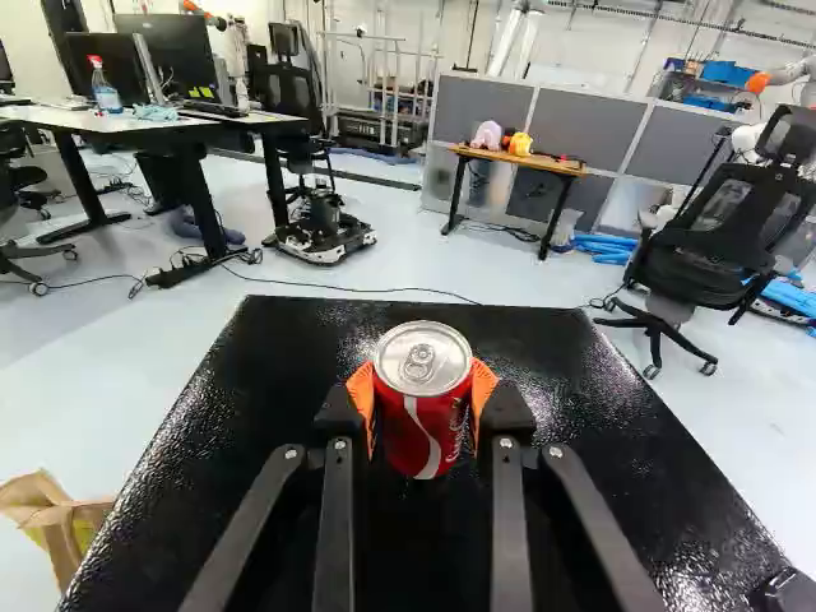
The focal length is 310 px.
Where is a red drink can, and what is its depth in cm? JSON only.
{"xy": [423, 357], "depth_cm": 17.9}
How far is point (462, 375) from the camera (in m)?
0.17
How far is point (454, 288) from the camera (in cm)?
205.4
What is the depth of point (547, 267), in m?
2.50
